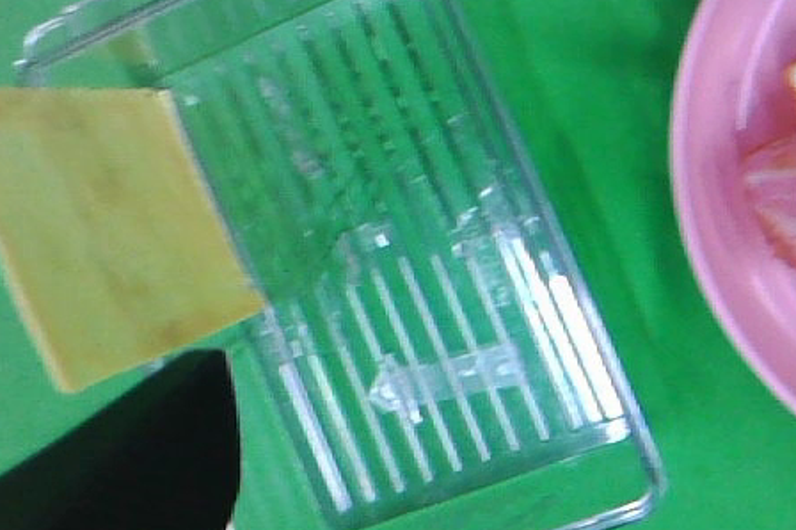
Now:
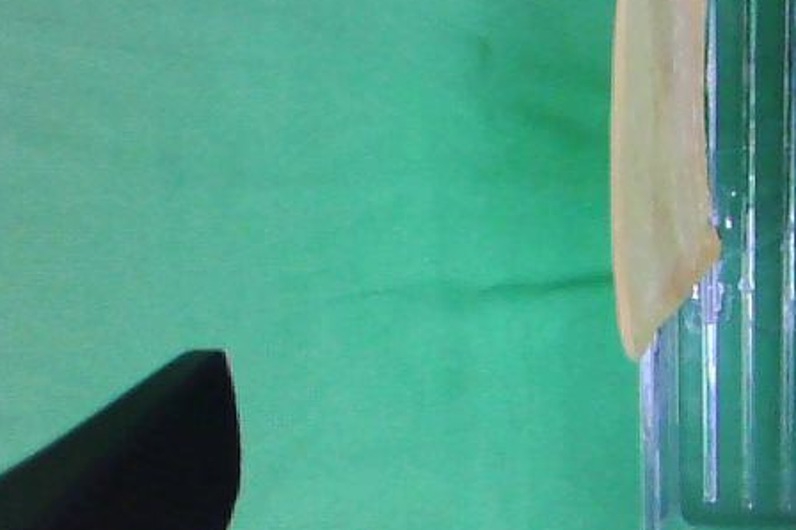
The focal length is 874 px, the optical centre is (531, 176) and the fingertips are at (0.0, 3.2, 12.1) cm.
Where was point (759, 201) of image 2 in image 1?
[284, 256]
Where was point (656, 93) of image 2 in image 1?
[85, 206]
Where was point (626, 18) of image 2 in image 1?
out of view
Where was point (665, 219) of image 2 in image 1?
[139, 291]
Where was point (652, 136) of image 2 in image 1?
[88, 237]
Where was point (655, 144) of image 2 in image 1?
[96, 241]
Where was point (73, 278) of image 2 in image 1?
out of view
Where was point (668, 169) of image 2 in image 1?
[140, 256]
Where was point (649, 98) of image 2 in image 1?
[69, 213]
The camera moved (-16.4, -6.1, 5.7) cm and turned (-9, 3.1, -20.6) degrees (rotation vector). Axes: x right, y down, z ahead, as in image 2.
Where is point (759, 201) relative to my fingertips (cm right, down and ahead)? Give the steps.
In image 1: (284, 256)
Lens distortion: small
Without the rotation = (284, 256) rotated by (9, -3.1, 20.6) degrees = (243, 19)
Disparity in x = 243 - 759 = -516 px
Pixels from centre = 243 - 531 = -288 px
Depth = (focal length * move right - pixels from centre * move ahead) / disparity = (874 * (-16.4) - (-288) * 5.7) / (-516) = (-14333.6 - (-1641.6)) / (-516) = -12692 / (-516) = 24.6 cm
Right of the camera = (x - centre x) * depth / focal length = (759 - 531) * 24.6 / 874 = 6.4 cm
Down from the camera = (y - centre y) * depth / focal length = (201 - 176) * 24.6 / 874 = 0.7 cm
Offset = (right, down, depth) - fingertips = (6.4, 0.7, 24.6) - (0.0, 3.2, 12.1) = (6.4, -2.5, 12.5) cm
Between the fingers? no
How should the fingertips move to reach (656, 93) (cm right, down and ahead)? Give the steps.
In image 1: (85, 206)
Lens distortion: small
Without the rotation = (85, 206) rotated by (9, -3.1, 20.6) degrees = (58, -107)
Disparity in x = 58 - 656 = -598 px
Pixels from centre = 58 - 531 = -473 px
Depth = (focal length * move right - pixels from centre * move ahead) / disparity = (874 * (-16.4) - (-473) * 5.7) / (-598) = (-14333.6 - (-2696.1)) / (-598) = -11637.5 / (-598) = 19.5 cm
Right of the camera = (x - centre x) * depth / focal length = (656 - 531) * 19.5 / 874 = 2.8 cm
Down from the camera = (y - centre y) * depth / focal length = (93 - 176) * 19.5 / 874 = -1.9 cm
Offset = (right, down, depth) - fingertips = (2.8, -1.9, 19.5) - (0.0, 3.2, 12.1) = (2.8, -5.1, 7.4) cm
Between the fingers? no
